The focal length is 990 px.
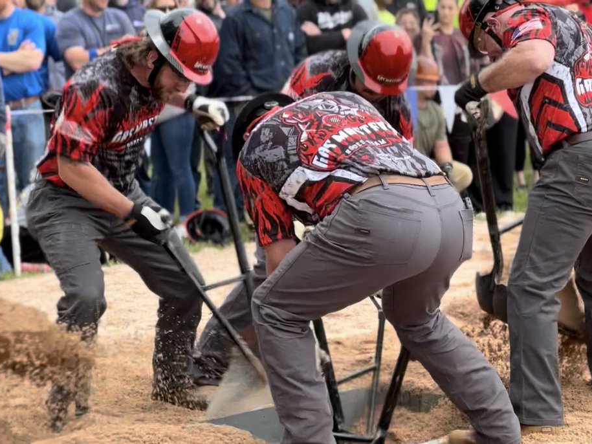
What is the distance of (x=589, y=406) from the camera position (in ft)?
15.9

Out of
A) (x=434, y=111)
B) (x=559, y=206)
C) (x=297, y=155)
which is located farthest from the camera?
(x=434, y=111)

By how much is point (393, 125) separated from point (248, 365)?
1443mm

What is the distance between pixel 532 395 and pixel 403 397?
3.46ft

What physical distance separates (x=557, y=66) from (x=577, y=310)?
1.46 m

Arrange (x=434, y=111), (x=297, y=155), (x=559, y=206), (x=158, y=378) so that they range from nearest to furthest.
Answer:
(x=297, y=155) → (x=559, y=206) → (x=158, y=378) → (x=434, y=111)

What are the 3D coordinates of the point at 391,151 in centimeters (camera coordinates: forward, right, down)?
(376, 36, -27)

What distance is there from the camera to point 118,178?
16.5 feet

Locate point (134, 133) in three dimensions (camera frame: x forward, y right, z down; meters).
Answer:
(4.90, -0.79, -0.43)

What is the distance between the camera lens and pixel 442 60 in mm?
10222

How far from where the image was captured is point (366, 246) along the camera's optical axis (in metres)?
3.59

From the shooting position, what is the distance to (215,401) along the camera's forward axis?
16.5 feet

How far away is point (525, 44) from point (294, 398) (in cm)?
184

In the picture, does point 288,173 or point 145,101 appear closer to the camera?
point 288,173

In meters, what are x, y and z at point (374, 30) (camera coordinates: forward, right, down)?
(4.89, 0.39, -0.95)

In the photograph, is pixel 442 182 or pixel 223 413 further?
pixel 223 413

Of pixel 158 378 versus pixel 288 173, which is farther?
pixel 158 378

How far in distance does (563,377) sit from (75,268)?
2.58 m

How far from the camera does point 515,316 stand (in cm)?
455

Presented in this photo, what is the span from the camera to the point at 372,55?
4.82m

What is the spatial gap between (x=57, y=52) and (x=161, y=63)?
450 cm

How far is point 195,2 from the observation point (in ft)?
31.8

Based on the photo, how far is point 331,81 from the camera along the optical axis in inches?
202
